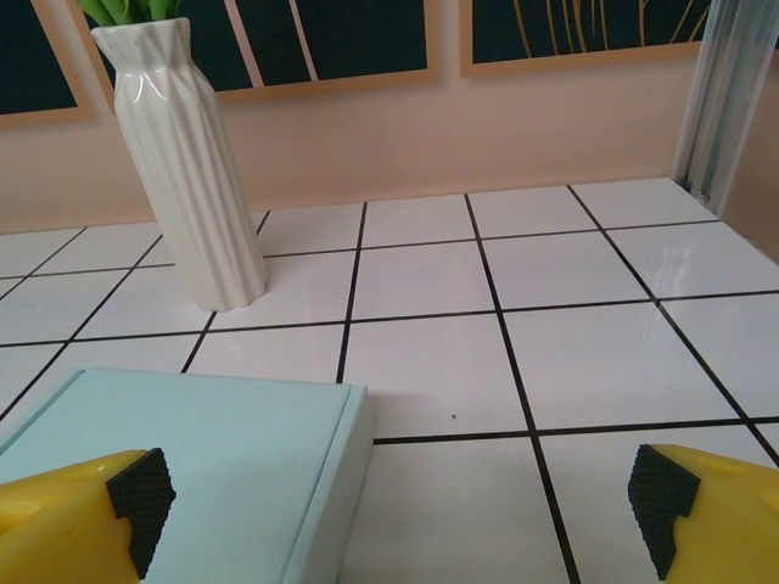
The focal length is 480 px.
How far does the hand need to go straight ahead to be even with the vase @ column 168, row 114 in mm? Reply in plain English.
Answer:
Only counting the approach direction, the vase is forward of the fingertip plane by 218 millimetres.
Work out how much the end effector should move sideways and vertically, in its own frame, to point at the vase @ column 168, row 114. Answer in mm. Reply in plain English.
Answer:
The sideways and vertical offset from the gripper's axis to the vase @ column 168, row 114 is 127 millimetres left and 44 millimetres up.
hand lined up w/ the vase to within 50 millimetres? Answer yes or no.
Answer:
No
